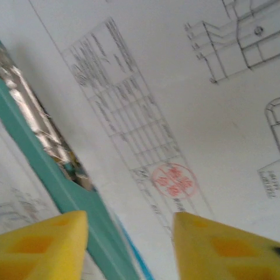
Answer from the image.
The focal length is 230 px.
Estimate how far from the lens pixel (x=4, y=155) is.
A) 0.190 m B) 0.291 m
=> A
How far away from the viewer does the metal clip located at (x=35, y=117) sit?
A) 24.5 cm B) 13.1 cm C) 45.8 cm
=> B
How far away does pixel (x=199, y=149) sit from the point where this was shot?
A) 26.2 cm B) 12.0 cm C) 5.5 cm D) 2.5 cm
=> B
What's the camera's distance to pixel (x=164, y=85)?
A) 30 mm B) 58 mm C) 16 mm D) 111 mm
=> D
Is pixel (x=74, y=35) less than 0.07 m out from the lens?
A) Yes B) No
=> B
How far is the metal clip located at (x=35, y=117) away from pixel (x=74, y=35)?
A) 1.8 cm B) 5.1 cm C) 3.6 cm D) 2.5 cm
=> B
